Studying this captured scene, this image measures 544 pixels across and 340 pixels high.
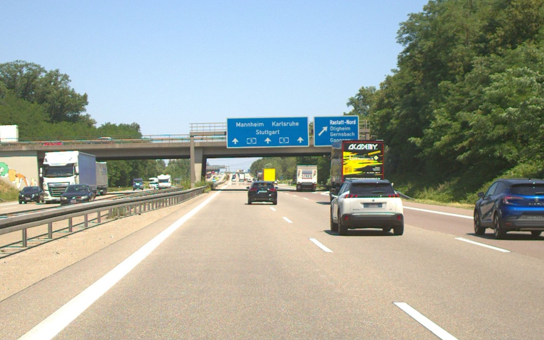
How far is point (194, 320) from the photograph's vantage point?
1381 cm

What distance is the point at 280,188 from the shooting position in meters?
73.5

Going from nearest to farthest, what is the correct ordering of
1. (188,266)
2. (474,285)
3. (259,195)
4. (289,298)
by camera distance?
(289,298) < (474,285) < (188,266) < (259,195)

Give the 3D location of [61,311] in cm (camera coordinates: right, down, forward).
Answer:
(-246, 164, 1455)

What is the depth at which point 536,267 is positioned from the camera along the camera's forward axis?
22.4m

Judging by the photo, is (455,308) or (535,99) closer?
(455,308)

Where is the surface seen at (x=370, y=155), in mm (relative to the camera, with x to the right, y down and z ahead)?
(5920, -846, 75231)

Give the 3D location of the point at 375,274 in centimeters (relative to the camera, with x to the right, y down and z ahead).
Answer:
(170, 171, 2058)

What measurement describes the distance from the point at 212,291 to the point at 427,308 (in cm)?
348

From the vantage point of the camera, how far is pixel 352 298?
16.3 m

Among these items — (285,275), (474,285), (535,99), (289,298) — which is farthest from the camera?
(535,99)

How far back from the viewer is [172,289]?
17529 mm

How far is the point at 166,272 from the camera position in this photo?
20811mm

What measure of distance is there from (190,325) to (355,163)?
61897 mm

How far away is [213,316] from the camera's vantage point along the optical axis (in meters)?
14.2

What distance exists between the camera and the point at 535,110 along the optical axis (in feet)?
222

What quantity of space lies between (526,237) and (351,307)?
16661 mm

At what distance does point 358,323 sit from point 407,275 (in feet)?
23.2

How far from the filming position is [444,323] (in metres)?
13.7

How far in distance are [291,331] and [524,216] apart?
18.9 metres

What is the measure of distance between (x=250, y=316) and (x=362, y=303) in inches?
78.8

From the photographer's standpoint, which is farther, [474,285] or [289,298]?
[474,285]

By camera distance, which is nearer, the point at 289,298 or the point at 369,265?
the point at 289,298
